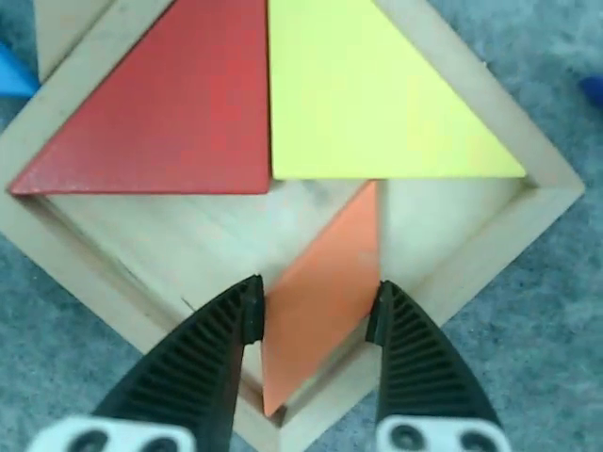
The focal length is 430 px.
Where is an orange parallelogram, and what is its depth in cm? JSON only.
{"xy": [320, 282], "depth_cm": 13.1}
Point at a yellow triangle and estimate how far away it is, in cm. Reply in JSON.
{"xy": [367, 94], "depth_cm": 12.0}
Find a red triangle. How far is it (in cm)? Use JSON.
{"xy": [179, 113], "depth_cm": 12.3}
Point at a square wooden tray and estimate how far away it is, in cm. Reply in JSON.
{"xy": [85, 282], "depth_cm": 13.1}
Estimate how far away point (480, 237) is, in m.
0.13
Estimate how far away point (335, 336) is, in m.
0.13
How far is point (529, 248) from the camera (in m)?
0.13
